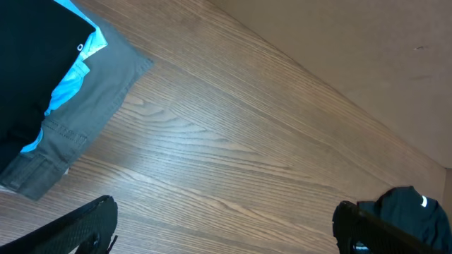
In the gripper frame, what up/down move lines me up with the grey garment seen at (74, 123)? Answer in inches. Down: 2.5 inches.
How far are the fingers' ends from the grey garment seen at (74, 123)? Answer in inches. 12.1 inches.
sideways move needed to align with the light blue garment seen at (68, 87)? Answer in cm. Left: 21.5 centimetres.
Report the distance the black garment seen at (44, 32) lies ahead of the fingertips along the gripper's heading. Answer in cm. 21.8 centimetres.
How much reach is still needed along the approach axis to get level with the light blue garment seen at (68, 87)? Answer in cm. 23.0 centimetres.
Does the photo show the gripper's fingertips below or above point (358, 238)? Above.
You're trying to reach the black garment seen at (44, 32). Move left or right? Left.
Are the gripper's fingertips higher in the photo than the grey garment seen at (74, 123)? No.
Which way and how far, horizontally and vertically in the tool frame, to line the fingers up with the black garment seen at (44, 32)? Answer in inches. Left: 8.4 inches and up: 2.2 inches.
